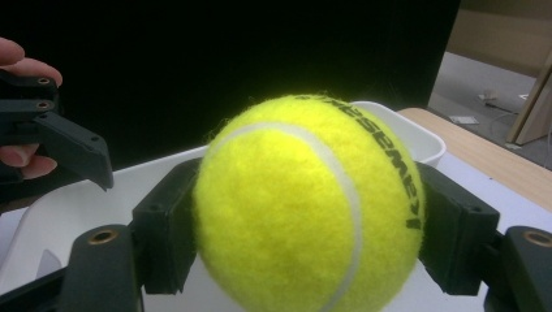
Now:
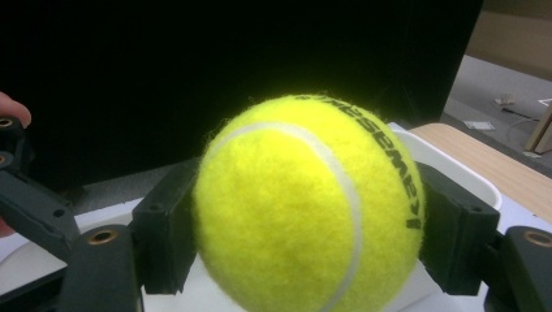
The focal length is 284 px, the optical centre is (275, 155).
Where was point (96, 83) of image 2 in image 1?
[91, 79]
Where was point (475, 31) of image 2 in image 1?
[458, 29]
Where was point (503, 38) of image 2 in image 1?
[483, 35]
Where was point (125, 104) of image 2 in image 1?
[120, 100]
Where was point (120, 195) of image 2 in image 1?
hidden
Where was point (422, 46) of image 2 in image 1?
[406, 42]
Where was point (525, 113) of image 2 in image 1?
[506, 108]
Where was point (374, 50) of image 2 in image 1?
[360, 46]
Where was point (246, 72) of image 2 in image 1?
[237, 68]
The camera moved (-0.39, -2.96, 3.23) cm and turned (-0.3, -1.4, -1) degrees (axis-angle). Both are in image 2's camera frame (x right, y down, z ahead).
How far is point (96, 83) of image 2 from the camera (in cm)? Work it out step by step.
In image 1: (91, 79)
Lens distortion: small
With the camera's turn undone = (91, 79) rotated by (0.3, 1.4, 1) degrees = (102, 75)
Parallax in y = 75 - 83 = -8 px, too small to triangulate
Estimated depth ≈ 78.2 cm
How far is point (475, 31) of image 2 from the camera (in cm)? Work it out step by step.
In image 1: (458, 29)
Lens distortion: small
With the camera's turn undone = (458, 29) rotated by (0.3, 1.4, 1) degrees = (471, 28)
Parallax in x = 471 - 475 = -4 px, too small to triangulate
Estimated depth ≈ 148.0 cm
